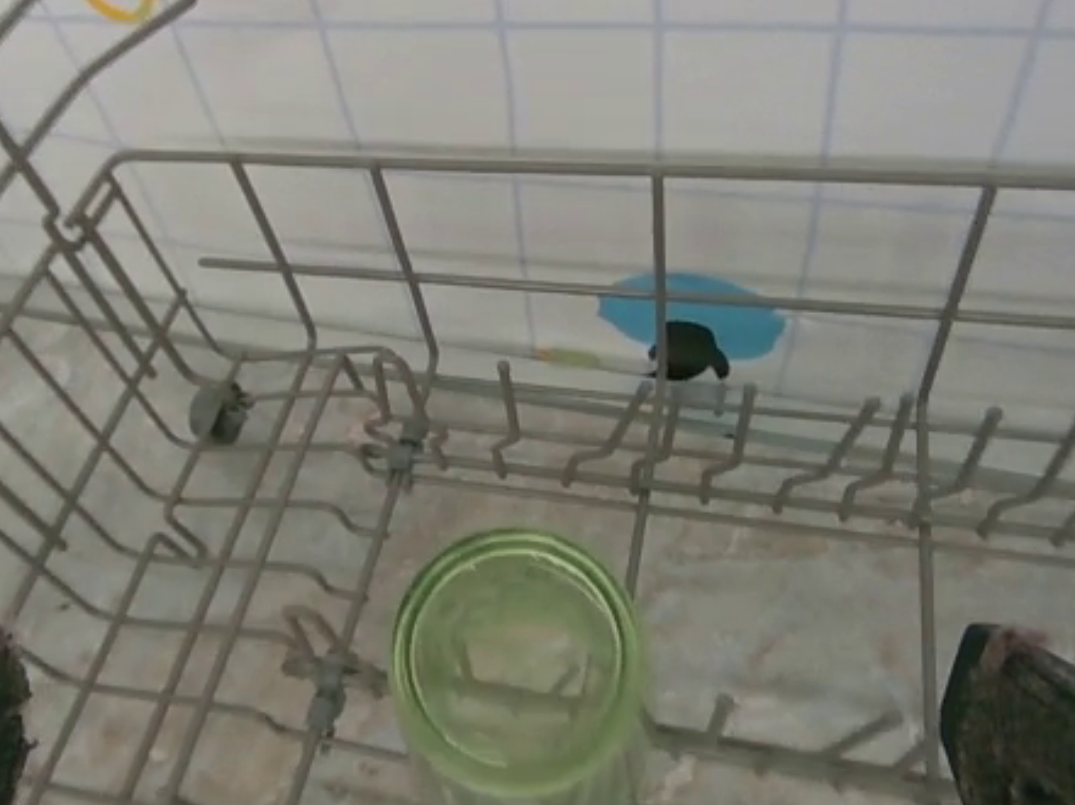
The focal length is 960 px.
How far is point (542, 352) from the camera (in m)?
0.521
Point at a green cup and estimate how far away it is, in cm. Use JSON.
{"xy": [517, 654], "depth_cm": 38.4}
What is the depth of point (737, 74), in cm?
35.8
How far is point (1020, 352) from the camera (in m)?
0.414
